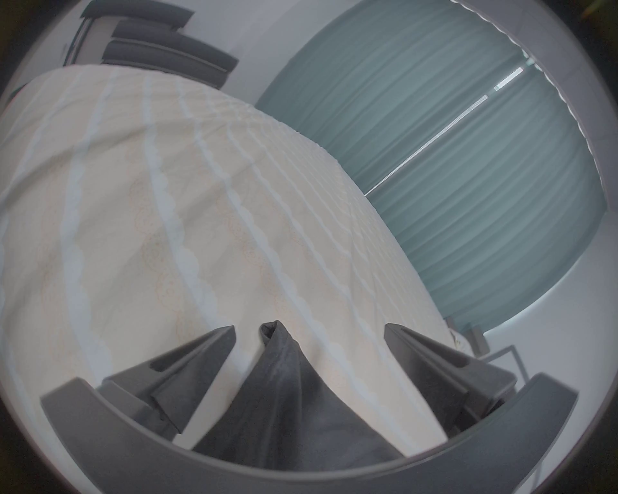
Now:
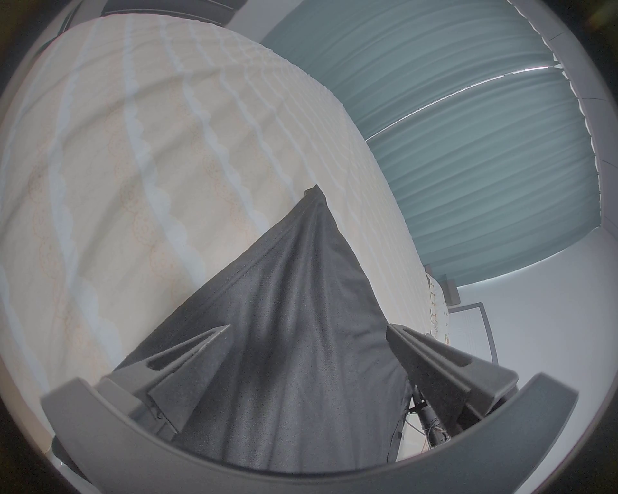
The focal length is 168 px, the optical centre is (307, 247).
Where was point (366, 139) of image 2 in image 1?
[366, 193]
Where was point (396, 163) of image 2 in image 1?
[402, 213]
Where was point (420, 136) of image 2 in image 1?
[423, 181]
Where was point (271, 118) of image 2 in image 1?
[218, 190]
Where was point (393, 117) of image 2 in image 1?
[392, 166]
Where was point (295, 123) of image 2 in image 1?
[268, 192]
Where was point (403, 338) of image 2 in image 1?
on the gripper
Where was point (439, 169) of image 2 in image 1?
[448, 212]
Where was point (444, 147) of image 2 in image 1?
[449, 188]
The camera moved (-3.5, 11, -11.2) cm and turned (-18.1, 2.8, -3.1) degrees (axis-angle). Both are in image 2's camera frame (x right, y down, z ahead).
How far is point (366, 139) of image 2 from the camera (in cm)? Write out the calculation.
In image 1: (366, 193)
Lens distortion: too large to triangulate
Depth: about 120.4 cm
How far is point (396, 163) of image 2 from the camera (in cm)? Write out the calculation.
In image 1: (402, 213)
Lens distortion: too large to triangulate
Depth: about 119.7 cm
